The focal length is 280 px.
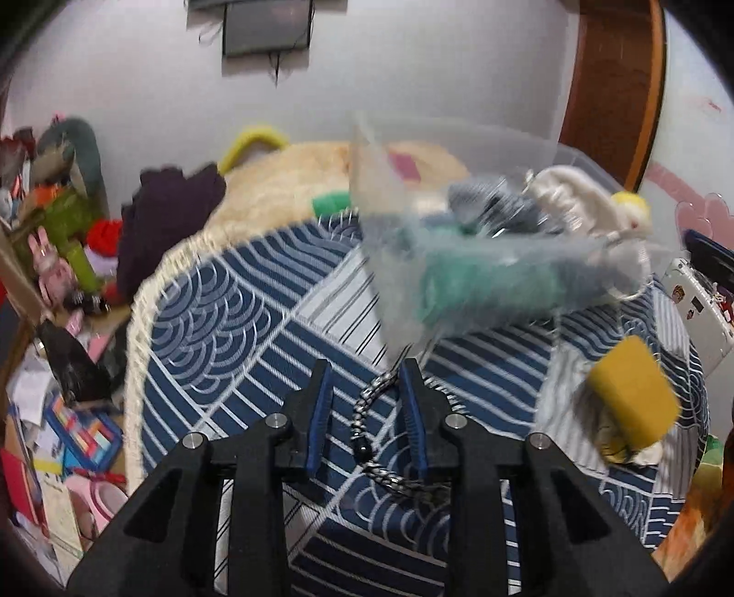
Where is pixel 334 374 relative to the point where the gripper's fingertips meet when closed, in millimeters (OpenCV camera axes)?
(-17, 4, 6)

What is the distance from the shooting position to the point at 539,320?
0.526 ft

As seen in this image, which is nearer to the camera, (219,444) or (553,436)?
(219,444)

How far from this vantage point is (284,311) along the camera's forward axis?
0.513 feet

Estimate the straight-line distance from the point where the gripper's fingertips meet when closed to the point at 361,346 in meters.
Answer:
0.020

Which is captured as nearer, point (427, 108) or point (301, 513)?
point (301, 513)

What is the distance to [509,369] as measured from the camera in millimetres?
141

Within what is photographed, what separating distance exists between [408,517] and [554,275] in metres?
0.136

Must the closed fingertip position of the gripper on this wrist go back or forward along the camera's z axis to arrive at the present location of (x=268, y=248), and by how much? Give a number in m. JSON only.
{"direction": "forward", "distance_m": 0.053}

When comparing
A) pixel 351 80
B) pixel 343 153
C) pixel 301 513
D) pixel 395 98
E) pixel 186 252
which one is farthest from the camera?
pixel 395 98

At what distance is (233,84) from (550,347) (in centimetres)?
149.7

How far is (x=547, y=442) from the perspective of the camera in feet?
0.204

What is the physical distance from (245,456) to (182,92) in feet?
5.026

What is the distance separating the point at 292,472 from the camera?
65 mm

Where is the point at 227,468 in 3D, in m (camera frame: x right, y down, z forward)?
(-0.040, 0.049, 0.063)

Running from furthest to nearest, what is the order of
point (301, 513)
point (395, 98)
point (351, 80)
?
1. point (395, 98)
2. point (351, 80)
3. point (301, 513)

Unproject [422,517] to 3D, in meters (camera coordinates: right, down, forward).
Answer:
(0.025, 0.099, 0.097)

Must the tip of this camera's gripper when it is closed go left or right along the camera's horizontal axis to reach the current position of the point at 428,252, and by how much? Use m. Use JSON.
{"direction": "right", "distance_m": 0.020}

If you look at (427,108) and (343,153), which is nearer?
(343,153)

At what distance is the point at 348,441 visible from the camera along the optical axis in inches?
4.61

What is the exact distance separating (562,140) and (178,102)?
2.529m

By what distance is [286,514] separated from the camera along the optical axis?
9.1 cm

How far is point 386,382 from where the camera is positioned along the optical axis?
0.136 meters

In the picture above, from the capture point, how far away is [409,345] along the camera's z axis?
14.7 cm

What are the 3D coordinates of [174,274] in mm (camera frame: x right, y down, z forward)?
(-138, -16, 166)

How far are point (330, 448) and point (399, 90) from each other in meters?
1.624

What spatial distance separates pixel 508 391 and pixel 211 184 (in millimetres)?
737
